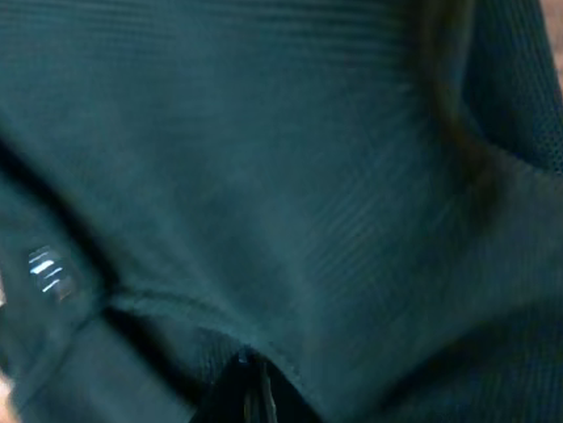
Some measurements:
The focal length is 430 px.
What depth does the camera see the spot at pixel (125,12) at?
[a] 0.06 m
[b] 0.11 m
[b]
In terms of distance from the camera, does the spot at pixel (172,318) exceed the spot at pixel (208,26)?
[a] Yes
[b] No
[a]
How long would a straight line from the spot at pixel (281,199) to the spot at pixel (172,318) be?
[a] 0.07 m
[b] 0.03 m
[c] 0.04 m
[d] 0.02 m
[a]
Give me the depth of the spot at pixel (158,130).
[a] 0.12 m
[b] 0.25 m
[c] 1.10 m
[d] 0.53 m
[a]
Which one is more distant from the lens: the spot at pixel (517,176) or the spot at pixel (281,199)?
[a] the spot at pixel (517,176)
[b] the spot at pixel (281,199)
[b]
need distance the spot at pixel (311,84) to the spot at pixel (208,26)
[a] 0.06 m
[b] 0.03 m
[b]
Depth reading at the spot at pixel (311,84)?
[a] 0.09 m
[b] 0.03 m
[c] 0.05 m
[a]
